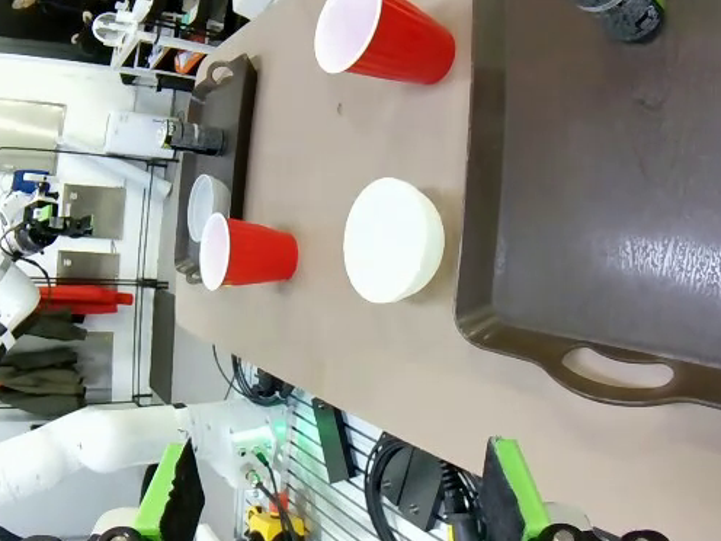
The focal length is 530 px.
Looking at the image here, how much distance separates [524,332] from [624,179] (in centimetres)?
14.0

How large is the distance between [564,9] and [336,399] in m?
0.467

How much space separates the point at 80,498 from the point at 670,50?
165.98 inches

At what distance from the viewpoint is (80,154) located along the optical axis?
3.157m

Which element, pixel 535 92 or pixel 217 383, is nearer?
pixel 535 92

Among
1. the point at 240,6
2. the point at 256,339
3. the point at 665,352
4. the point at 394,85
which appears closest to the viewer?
the point at 665,352

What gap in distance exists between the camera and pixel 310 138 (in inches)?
26.58

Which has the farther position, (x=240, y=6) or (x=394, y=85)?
(x=240, y=6)

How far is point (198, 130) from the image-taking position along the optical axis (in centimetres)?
87.4

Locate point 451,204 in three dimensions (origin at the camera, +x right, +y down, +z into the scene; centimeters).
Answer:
(8.2, -6.0, 46.9)

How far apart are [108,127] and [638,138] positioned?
3.474m

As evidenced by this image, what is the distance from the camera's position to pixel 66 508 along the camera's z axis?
323.8 cm

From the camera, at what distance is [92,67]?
2998 mm

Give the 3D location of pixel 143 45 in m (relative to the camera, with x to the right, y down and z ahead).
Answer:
(-1.236, -1.326, 2.698)

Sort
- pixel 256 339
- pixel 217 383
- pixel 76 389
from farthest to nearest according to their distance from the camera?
pixel 76 389 > pixel 217 383 > pixel 256 339

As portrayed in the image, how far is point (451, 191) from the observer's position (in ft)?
1.542

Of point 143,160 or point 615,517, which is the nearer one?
point 615,517

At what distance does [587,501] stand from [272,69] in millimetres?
721

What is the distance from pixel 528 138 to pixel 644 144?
10.2cm

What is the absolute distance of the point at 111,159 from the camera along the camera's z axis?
3312 millimetres

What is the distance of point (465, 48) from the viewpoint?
457mm

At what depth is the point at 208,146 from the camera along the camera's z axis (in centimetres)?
88.7

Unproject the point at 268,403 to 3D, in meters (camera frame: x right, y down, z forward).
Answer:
(-0.175, 0.253, 0.972)
